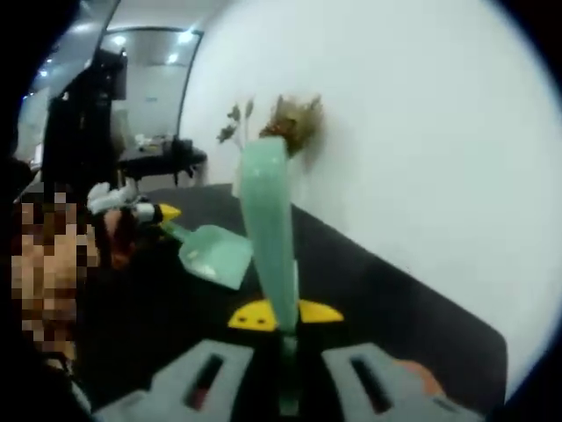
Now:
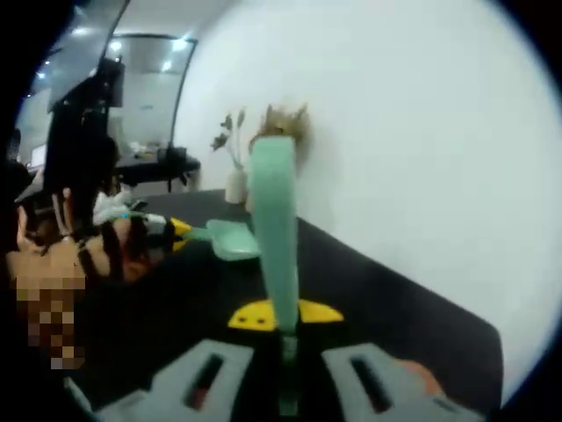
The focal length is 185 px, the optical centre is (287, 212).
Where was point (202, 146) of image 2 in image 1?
[209, 138]
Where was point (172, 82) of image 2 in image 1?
[178, 74]
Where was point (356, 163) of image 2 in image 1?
[372, 158]
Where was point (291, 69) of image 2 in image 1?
[303, 58]
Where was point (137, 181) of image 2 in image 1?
[141, 175]
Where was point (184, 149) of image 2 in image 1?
[190, 142]
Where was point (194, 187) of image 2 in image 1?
[200, 180]
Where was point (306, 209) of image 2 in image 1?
[318, 206]
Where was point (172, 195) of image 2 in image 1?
[177, 189]
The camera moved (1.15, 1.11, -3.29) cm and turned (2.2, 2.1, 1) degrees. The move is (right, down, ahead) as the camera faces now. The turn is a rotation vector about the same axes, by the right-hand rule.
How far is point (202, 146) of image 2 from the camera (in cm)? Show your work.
Same point in image 1: (209, 138)
Lens distortion: too large to triangulate
Depth by eye ≈ 120.2 cm
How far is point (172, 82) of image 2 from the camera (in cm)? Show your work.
Same point in image 1: (178, 74)
Lens distortion: too large to triangulate
Depth by eye ≈ 157.6 cm
